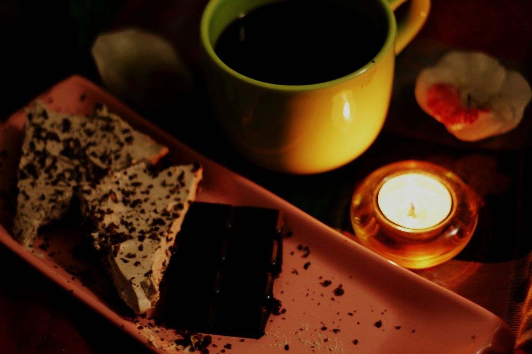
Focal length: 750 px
how far away is the glass candle holder at (414, 213) from the camera in this shot -> 38.1 centimeters
Grasp planning: width of the chocolate bar segment? -> 4.9 centimeters
How wide is the glass candle holder at (414, 213), so I know how far to open the claw? -> 6.4 centimeters
Tell me how far into the scene the chocolate bar segment sits, measured from the camera. -> 36.1 centimeters
